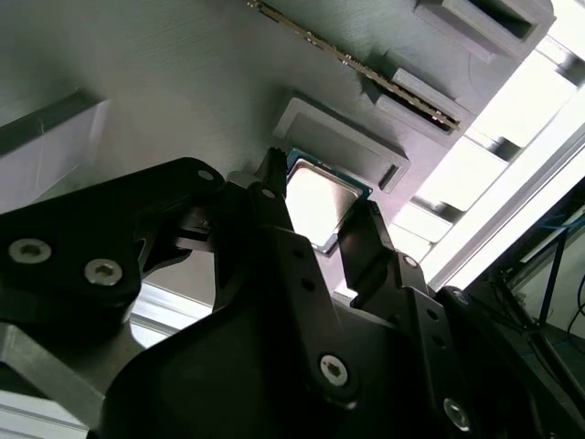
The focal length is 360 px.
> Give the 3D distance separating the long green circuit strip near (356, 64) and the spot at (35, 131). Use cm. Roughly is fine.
11 cm
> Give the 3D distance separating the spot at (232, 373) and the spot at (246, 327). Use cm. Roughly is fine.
1 cm
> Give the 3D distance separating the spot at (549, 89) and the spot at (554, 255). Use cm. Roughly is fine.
114 cm
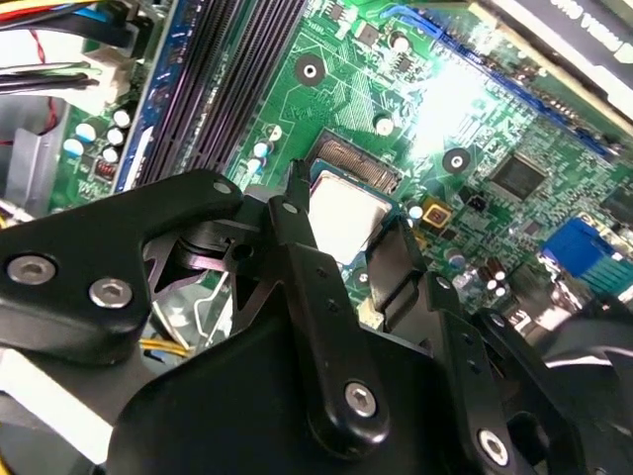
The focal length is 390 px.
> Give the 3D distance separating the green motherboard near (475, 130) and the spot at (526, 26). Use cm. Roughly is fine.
9 cm
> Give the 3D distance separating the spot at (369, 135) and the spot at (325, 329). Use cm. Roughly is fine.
12 cm
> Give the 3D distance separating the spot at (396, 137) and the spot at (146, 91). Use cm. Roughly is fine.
10 cm
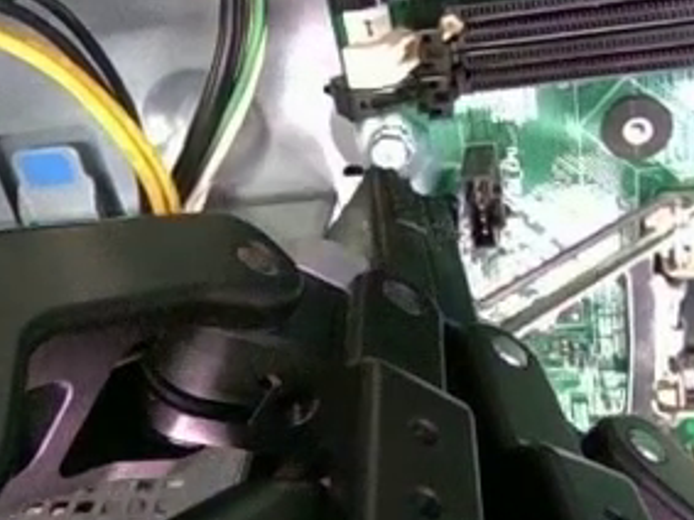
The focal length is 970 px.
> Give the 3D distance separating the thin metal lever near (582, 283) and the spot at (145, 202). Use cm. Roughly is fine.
8 cm
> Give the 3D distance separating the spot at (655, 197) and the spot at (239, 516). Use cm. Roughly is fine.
12 cm
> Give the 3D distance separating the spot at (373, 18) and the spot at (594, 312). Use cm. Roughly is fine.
8 cm
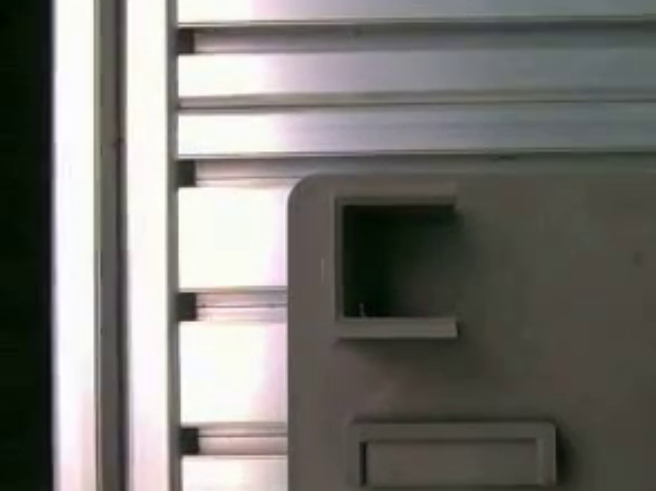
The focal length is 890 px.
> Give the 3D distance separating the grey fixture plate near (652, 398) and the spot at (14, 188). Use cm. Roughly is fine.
106 cm
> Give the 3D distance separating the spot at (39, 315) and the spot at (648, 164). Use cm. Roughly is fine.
101 cm
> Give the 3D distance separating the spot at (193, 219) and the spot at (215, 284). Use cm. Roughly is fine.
2 cm
